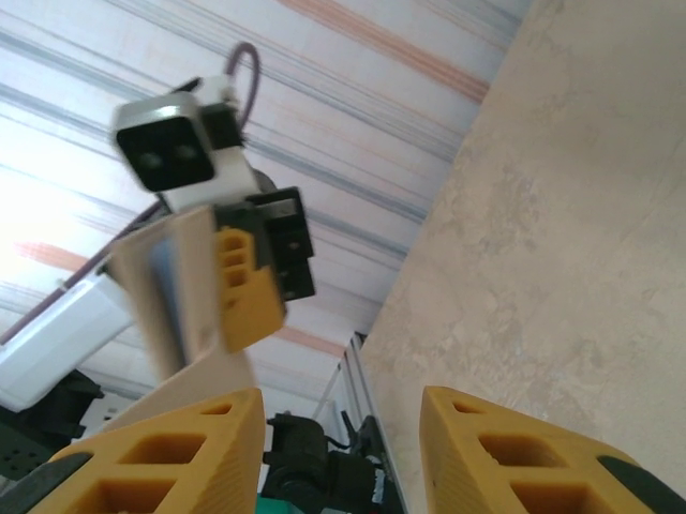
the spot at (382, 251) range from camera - 74.7 centimeters.
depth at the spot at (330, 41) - 63.2 centimeters.
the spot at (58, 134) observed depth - 63.7 centimeters.
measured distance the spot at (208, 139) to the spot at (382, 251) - 55.3 centimeters.
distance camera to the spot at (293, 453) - 45.7 centimeters.
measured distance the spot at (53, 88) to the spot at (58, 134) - 6.6 centimeters.
